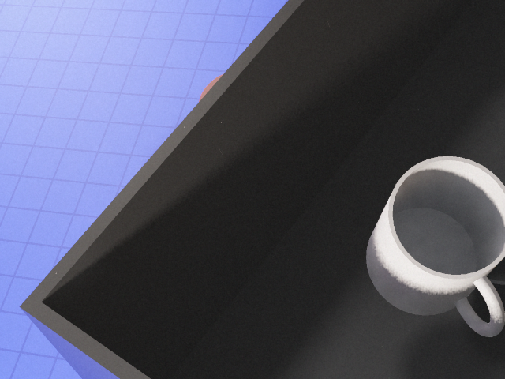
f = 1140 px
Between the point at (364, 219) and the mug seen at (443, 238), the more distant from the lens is the point at (364, 219).
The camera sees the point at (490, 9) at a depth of 112.2 centimetres.
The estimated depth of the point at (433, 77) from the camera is 109.3 centimetres.
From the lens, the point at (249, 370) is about 96.9 centimetres away.
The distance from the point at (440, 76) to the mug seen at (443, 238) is 25.5 centimetres.
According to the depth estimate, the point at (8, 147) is 117.4 centimetres from the camera.
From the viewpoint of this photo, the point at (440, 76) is 109.1 centimetres away.
